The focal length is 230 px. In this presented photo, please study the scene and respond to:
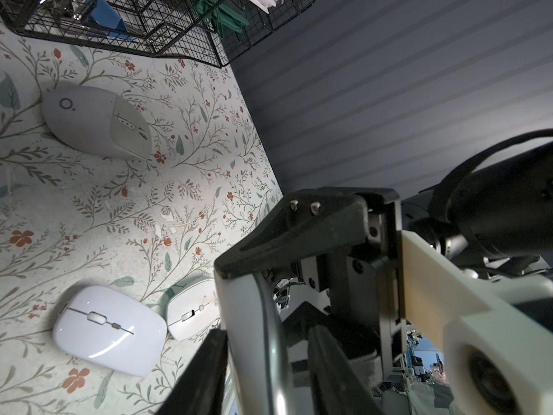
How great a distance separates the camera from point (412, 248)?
4.95 inches

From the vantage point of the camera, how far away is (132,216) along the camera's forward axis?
0.27 metres

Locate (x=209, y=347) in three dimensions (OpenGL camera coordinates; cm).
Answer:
(-2.3, -4.5, -8.0)

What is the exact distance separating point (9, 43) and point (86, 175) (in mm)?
124

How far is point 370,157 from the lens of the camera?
682mm

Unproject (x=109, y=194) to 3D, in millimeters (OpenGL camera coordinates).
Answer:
(-190, 14, -255)

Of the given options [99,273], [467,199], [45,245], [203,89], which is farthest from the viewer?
[203,89]

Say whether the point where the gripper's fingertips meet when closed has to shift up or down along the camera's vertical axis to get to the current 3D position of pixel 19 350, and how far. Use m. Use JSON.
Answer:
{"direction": "down", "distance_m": 0.052}

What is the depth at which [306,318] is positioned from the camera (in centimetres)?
17.0

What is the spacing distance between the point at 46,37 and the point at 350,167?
65.9cm

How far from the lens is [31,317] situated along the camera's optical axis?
0.18 meters

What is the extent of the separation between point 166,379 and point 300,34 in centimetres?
72.2

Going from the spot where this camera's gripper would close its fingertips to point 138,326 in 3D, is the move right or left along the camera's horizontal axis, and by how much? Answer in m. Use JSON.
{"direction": "left", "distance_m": 0.135}

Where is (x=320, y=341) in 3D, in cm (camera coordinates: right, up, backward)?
(1.5, -4.5, -8.4)

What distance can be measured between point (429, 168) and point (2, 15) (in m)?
0.81

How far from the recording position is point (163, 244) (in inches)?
11.91

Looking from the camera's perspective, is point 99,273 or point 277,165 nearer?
point 99,273

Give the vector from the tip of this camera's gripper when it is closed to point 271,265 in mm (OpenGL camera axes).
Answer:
(2, 25, -13)

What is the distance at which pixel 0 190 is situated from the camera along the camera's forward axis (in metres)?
0.18

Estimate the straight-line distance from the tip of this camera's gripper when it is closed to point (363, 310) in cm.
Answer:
7.3

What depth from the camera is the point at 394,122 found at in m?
0.63

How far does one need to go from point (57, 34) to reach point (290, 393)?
0.37 meters

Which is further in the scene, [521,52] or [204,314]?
[521,52]

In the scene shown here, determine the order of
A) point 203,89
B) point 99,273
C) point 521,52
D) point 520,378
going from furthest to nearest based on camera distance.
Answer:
point 521,52 > point 203,89 > point 99,273 > point 520,378

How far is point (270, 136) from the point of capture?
28.62 inches

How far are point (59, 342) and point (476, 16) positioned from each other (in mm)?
847

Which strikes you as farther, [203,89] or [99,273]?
[203,89]
